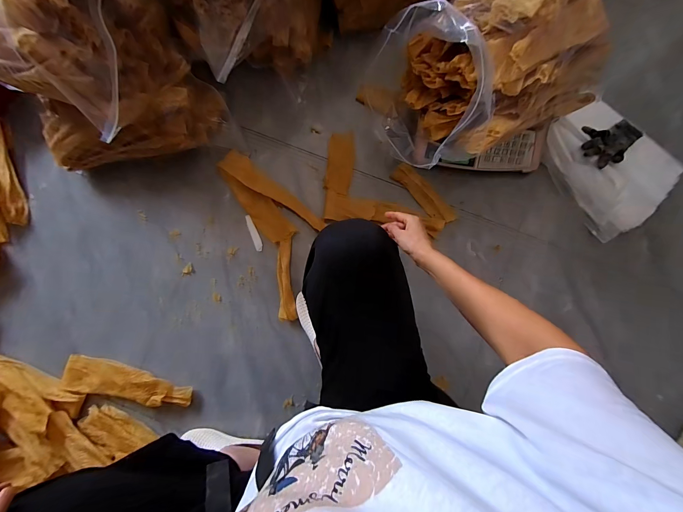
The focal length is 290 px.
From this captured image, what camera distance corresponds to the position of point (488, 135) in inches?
22.86

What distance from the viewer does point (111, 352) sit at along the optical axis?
0.75 m

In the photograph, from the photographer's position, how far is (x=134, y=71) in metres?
0.60

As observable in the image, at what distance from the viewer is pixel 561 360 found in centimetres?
27.8

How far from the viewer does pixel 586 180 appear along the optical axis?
2.525ft

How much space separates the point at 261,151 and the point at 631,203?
39.59 inches

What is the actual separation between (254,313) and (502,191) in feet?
2.44

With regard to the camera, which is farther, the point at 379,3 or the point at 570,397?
the point at 379,3

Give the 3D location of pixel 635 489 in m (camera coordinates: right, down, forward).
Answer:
(0.151, 0.120, 0.150)

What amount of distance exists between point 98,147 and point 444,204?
0.89m

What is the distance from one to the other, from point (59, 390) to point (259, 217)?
0.64m

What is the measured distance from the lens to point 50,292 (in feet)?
2.46

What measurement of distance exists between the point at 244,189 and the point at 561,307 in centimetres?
87.6

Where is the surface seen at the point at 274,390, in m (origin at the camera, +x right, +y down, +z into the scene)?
(-0.171, 0.342, 0.739)

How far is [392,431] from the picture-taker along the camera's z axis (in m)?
0.27

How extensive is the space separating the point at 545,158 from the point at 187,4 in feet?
3.06

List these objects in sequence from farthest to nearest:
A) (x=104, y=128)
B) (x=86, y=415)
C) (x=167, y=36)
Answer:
1. (x=86, y=415)
2. (x=167, y=36)
3. (x=104, y=128)

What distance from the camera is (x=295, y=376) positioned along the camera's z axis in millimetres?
743

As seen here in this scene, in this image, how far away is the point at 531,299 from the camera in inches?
29.69

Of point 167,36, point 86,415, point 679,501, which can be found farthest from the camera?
point 86,415

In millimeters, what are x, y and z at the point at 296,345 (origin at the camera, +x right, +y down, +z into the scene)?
(-116, 231, 754)

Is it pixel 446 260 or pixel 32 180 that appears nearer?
pixel 446 260

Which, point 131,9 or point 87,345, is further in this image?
point 87,345
